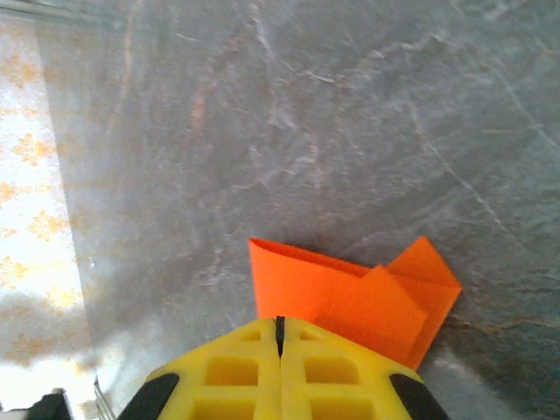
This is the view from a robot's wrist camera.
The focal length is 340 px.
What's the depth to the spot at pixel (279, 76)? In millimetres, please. 122 mm.
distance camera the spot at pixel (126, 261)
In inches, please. 12.9 in.
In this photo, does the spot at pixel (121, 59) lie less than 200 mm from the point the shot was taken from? No.
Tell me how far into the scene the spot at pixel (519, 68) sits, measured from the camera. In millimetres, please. 67 mm.
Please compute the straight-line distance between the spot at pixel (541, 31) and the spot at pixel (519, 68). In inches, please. 0.3 in.
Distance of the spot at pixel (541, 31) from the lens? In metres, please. 0.064 m.
